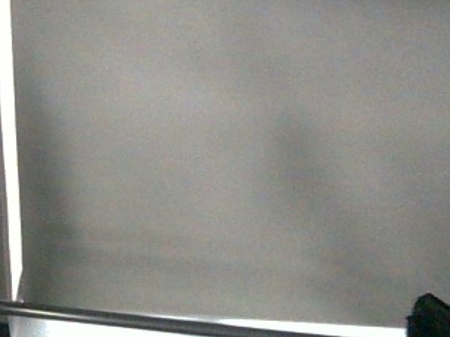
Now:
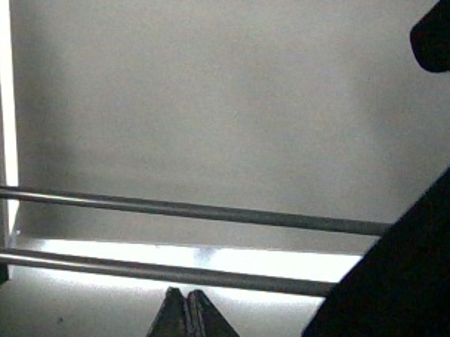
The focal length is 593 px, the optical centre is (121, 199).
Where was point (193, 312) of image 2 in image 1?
on the gripper
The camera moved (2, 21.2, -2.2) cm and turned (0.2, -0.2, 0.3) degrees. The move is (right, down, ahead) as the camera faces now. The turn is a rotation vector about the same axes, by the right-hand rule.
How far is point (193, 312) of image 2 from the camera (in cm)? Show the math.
In image 1: it moves with the camera, so can't triangulate
Depth by eye ≈ 9.1 cm
